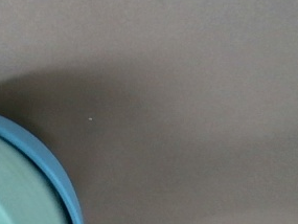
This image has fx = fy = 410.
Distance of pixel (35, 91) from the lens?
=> 20.7 centimeters
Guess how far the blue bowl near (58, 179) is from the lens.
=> 15.8 centimeters
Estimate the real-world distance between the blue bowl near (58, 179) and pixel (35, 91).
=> 6.6 centimeters
